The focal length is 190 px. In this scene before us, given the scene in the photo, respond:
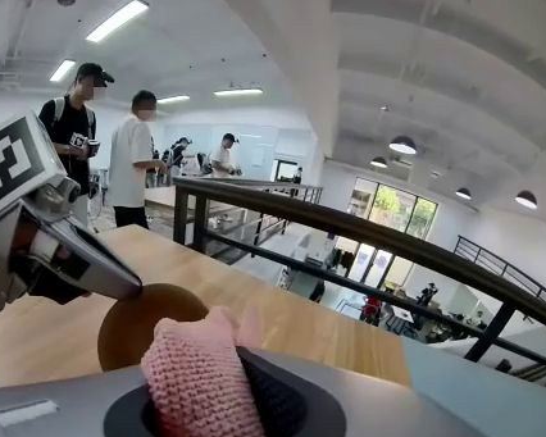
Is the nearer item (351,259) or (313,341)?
(313,341)

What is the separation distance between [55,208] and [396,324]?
7.051 metres

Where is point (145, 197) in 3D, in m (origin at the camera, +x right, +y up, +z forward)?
(-1.090, 0.213, 1.460)

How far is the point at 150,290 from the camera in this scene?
6.22 inches

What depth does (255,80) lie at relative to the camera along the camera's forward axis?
4654 mm

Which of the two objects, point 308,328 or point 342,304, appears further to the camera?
point 342,304

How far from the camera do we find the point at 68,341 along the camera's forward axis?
0.634 ft

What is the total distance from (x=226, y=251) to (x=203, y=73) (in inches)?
208.83

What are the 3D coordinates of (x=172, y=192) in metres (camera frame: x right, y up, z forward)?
(-1.037, 0.297, 1.860)

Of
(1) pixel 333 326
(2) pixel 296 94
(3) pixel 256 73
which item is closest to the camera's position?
(1) pixel 333 326

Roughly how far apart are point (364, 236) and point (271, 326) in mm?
438

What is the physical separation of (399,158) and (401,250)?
7323 millimetres

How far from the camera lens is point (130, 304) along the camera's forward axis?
14.4 centimetres

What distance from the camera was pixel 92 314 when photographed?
0.280m

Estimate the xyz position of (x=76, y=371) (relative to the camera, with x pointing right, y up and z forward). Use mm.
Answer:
(-321, -251, 154)

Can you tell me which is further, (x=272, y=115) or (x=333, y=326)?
(x=272, y=115)

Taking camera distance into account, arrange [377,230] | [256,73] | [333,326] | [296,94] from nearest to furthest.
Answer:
1. [333,326]
2. [377,230]
3. [296,94]
4. [256,73]

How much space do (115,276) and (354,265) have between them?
812.0 cm

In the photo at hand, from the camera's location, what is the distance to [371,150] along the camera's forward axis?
6.771 metres

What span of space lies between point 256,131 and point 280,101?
3.364 feet

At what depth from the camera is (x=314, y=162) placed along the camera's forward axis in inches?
234.68

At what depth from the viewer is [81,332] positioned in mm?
226

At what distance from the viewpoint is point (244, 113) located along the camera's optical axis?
214.62 inches
